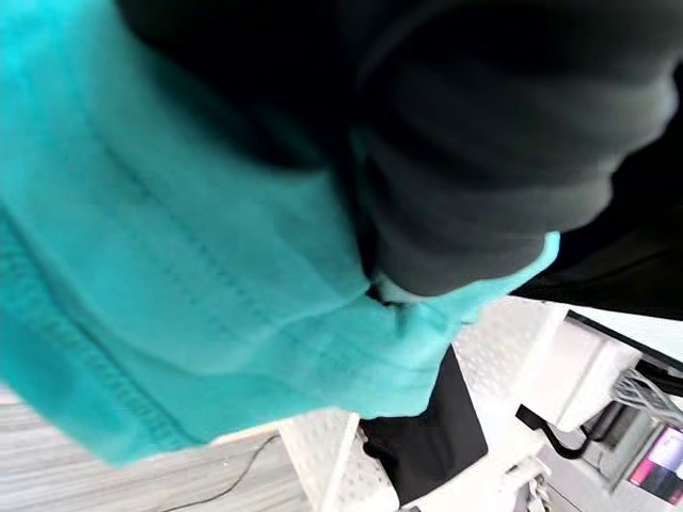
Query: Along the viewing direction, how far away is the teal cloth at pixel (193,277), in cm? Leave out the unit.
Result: 7.7
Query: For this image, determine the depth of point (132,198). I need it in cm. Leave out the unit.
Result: 7.1
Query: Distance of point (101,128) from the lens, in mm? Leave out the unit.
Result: 66
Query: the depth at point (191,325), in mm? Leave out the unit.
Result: 81
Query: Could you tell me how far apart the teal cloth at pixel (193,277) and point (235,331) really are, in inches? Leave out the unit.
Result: 0.7
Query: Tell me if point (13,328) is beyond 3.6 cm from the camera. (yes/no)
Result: yes
